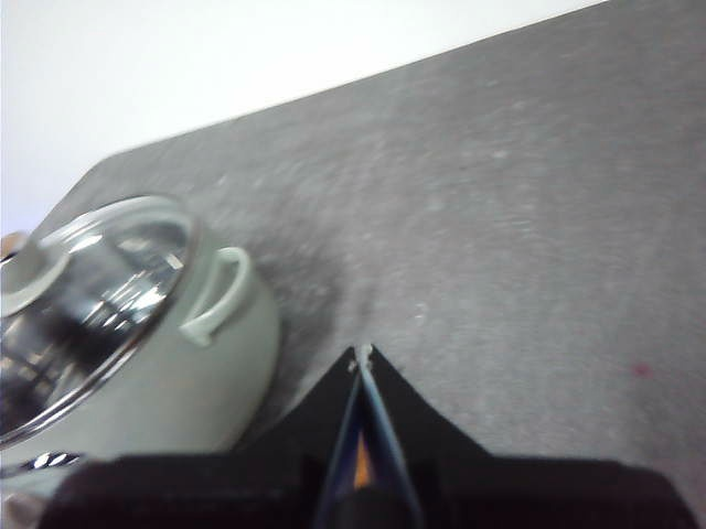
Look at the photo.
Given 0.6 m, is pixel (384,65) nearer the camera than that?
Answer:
No
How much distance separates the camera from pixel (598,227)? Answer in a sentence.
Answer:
Pixel (598,227) sits 0.391 m from the camera.
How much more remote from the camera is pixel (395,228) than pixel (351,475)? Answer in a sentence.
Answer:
From the camera, pixel (395,228) is more distant than pixel (351,475) by 0.388 m.
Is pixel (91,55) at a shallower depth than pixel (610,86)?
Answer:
No
